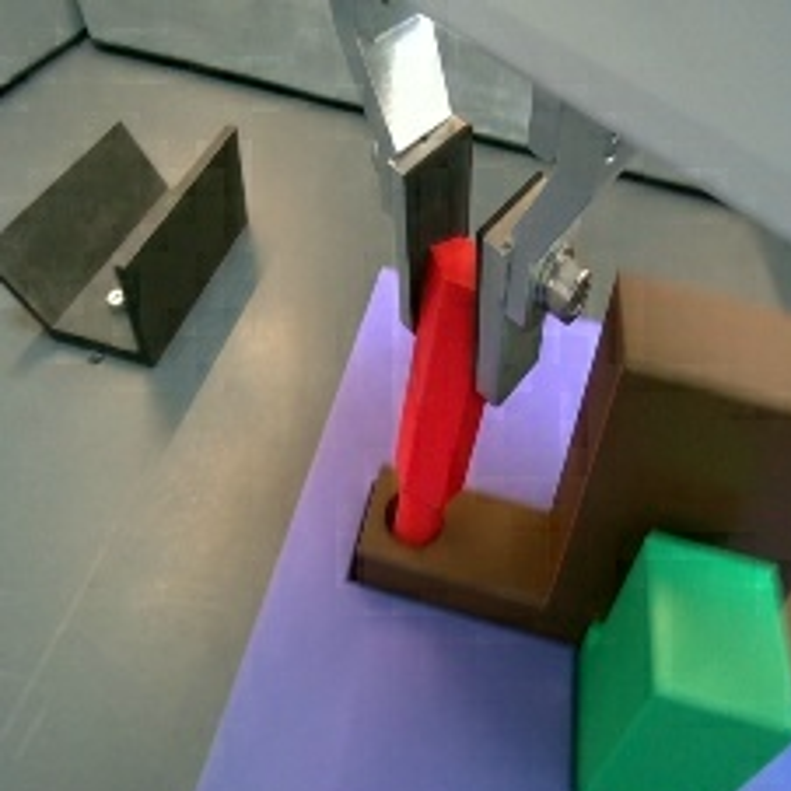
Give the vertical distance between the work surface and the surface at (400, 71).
approx. 15.9 centimetres
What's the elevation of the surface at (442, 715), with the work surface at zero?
approx. 5.4 centimetres
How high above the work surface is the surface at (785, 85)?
approx. 19.0 centimetres
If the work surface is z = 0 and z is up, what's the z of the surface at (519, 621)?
approx. 5.7 centimetres
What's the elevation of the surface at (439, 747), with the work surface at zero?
approx. 5.4 centimetres
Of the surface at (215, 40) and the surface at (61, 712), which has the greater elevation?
the surface at (215, 40)
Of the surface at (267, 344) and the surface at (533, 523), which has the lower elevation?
the surface at (267, 344)
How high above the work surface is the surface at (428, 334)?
approx. 11.4 centimetres
